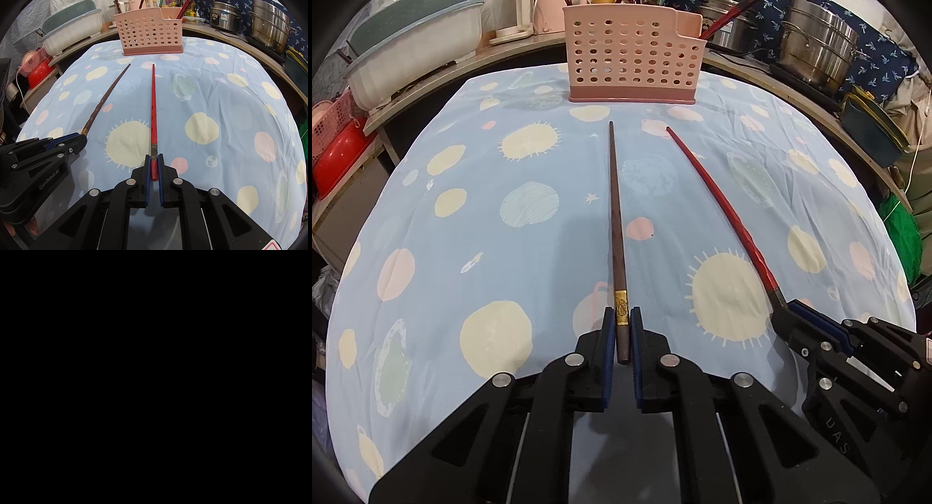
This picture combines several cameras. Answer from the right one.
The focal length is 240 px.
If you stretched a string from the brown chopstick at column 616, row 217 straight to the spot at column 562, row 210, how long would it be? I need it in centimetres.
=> Roughly 4.0 cm
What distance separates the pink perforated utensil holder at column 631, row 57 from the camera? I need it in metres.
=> Roughly 0.230 m
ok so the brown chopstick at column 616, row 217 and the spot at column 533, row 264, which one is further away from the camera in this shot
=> The brown chopstick at column 616, row 217
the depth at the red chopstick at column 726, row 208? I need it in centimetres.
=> Roughly 17.5 cm
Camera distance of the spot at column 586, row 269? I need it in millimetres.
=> Roughly 143 mm
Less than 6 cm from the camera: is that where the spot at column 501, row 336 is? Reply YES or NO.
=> NO
